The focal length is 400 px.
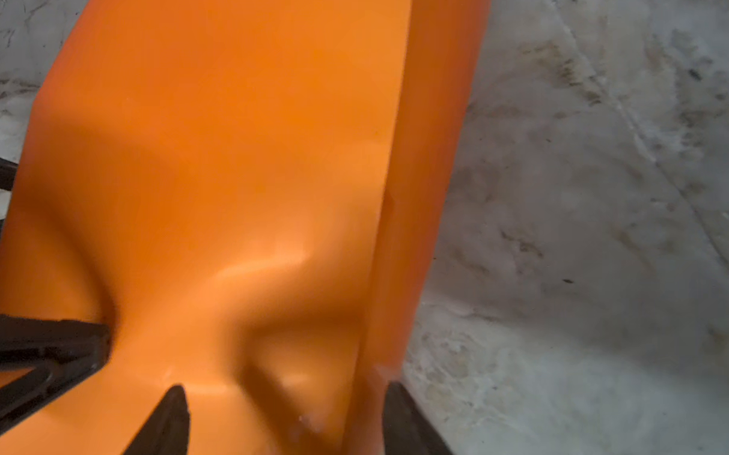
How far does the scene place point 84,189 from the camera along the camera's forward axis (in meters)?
0.114

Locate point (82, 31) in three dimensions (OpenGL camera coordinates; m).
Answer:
(-0.094, 0.061, -0.114)

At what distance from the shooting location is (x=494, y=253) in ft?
0.571

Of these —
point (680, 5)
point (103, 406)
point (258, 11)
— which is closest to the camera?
point (258, 11)

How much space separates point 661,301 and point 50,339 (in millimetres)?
196

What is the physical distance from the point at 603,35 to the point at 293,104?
13.7 cm

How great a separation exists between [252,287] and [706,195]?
0.160 metres

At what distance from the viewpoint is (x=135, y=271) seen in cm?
11.1

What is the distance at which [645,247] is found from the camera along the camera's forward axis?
16.8 centimetres

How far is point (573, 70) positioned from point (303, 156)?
0.127 metres

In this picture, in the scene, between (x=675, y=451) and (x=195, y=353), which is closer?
(x=195, y=353)

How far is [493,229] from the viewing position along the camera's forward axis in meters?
0.174

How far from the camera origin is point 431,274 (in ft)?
0.581

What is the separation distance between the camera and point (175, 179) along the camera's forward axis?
0.106 m

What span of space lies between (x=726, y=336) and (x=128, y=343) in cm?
19.4

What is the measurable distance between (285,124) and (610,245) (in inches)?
5.22

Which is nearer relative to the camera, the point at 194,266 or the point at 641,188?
the point at 194,266

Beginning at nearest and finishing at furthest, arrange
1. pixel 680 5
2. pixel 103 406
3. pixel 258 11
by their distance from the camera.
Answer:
1. pixel 258 11
2. pixel 103 406
3. pixel 680 5

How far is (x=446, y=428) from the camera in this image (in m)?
0.177

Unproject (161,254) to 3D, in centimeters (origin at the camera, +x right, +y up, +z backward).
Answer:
(-5.8, -0.8, -10.8)

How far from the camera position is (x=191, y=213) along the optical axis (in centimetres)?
10.5

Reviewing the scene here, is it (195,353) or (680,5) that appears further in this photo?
(680,5)

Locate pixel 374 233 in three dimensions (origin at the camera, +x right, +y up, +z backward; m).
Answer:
(0.001, -0.001, -0.093)
